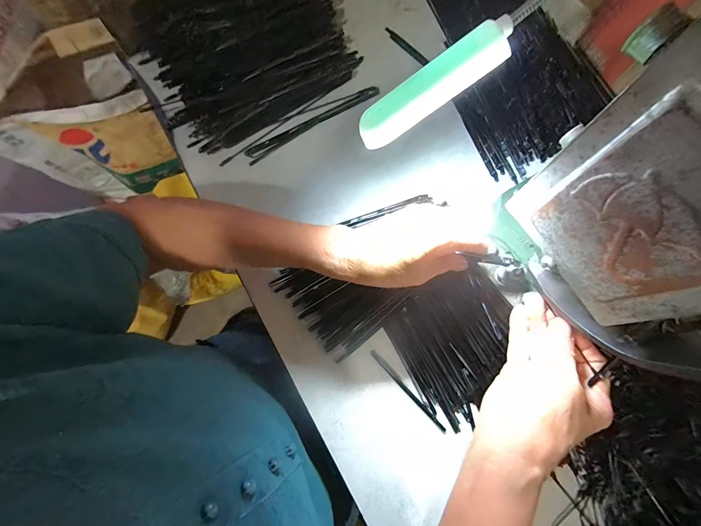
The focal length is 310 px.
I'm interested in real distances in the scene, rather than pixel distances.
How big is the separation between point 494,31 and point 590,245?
11.5cm

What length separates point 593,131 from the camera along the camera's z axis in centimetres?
13.0

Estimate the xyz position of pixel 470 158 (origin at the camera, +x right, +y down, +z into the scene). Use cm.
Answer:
(14.6, -12.8, 38.5)

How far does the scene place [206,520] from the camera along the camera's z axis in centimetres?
18.6

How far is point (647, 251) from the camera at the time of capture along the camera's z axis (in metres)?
0.131

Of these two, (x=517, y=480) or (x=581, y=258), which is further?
(x=517, y=480)

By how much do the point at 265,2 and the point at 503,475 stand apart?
0.531 metres

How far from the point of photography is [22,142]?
2.851ft

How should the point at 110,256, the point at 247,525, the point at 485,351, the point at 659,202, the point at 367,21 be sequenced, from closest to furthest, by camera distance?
the point at 659,202 < the point at 247,525 < the point at 110,256 < the point at 485,351 < the point at 367,21

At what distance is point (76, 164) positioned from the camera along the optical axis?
97.7cm

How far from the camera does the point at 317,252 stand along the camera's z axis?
0.241 meters

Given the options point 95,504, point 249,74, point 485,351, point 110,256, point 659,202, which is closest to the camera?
point 659,202

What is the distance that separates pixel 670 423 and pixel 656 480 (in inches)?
2.03

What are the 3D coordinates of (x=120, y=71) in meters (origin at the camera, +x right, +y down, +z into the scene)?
(-0.549, -0.458, 0.752)

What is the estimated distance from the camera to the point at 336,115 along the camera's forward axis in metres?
0.395

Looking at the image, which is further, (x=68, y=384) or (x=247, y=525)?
(x=247, y=525)

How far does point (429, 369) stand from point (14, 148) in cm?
125.3

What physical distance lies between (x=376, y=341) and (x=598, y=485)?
233 mm

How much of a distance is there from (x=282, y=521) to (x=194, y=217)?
235 mm

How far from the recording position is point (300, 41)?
1.259 feet

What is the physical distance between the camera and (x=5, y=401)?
5.96 inches

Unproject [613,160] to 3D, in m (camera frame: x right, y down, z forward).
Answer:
(0.105, -0.041, 0.125)

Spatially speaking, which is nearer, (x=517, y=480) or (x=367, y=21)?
(x=517, y=480)
